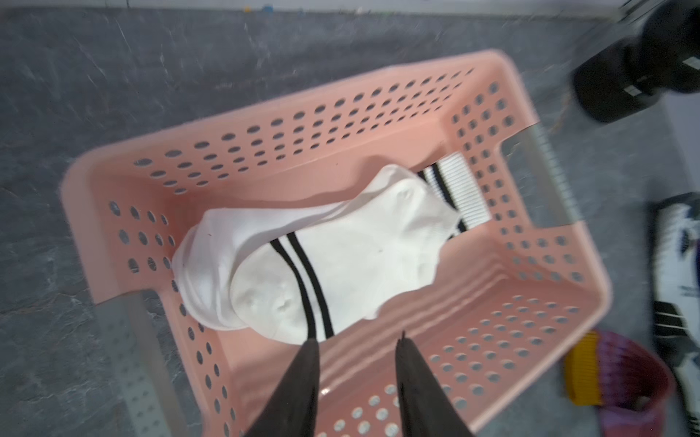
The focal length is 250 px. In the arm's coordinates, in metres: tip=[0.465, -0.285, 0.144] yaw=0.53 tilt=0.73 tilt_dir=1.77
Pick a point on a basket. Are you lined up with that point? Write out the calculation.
Basket: at (516, 298)
Going straight down, the gripper lands at: (317, 315)
Error right in the image ~ 0.183 m
Error up in the image ~ 0.008 m
Image right, in the arm's axes = (cos(yaw), sin(yaw)) = (cos(0.53), sin(0.53)) = (0.863, 0.506)
Image up, in the arm's axes = (-sin(yaw), cos(yaw)) = (-0.506, 0.863)
Move = error right * image right + error up * image up = 0.183 * (0.863, 0.506) + 0.008 * (-0.506, 0.863) = (0.154, 0.100) m
New position = tip + move = (0.465, -0.285) + (0.154, 0.100) = (0.619, -0.185) m
Distance to move = sqrt(0.154**2 + 0.100**2) = 0.184 m
Lined up (within 0.02 m)? 0.184 >= 0.02, so no
